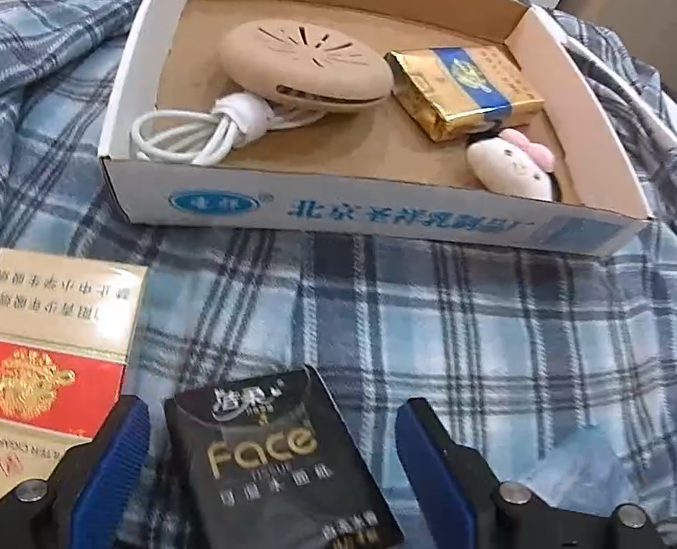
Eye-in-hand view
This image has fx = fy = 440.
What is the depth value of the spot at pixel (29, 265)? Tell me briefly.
Its depth is about 117 mm.
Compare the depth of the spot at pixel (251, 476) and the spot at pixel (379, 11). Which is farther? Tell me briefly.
Farther: the spot at pixel (379, 11)
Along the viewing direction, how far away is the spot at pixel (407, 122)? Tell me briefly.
I'd say 218 mm.
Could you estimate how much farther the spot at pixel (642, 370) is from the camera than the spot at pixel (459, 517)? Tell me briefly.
Looks like 117 mm.
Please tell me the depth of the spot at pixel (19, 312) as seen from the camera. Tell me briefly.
About 105 mm.
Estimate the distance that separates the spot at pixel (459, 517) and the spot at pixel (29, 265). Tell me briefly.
Straight line: 140 mm.
